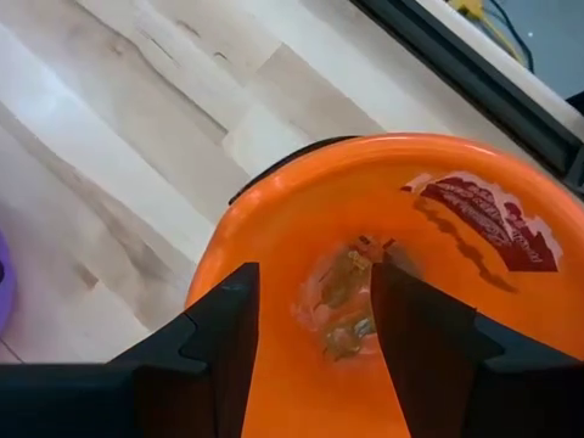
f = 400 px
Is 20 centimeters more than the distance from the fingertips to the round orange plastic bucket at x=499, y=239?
yes
